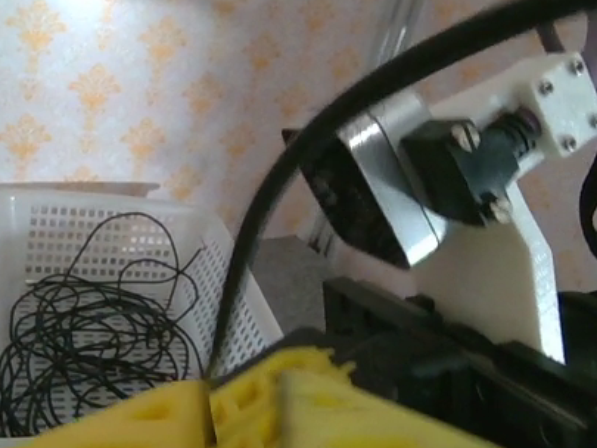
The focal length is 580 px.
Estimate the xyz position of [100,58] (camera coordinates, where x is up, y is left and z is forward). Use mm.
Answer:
(182, 216, 607)

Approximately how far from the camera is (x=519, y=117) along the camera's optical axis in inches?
5.35

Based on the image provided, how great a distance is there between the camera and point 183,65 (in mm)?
674

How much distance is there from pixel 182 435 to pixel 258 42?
27.59 inches

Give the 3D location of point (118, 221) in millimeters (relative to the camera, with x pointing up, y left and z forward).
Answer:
(3, 208, 655)

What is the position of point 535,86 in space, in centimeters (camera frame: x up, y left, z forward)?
(3.1, -5.3, 13.3)

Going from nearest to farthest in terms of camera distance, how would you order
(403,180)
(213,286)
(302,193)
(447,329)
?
1. (403,180)
2. (447,329)
3. (213,286)
4. (302,193)

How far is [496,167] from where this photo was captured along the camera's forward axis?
5.21 inches

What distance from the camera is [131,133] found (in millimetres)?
678

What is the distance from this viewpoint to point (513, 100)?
5.34 inches

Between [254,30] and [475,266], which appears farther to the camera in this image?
[254,30]

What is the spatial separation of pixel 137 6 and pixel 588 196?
1.749 ft

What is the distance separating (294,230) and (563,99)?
2.670 ft

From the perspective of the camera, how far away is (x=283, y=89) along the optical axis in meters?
0.786

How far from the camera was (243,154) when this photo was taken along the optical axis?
0.803 metres

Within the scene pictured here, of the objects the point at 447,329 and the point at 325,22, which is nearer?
the point at 447,329

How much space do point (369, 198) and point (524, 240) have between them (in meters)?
0.037

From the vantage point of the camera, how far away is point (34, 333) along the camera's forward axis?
21.96 inches

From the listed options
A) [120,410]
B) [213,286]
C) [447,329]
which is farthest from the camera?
[213,286]

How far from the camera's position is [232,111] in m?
0.754

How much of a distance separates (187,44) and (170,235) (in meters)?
0.227

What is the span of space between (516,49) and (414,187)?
0.658m

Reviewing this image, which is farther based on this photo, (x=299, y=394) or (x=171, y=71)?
(x=171, y=71)
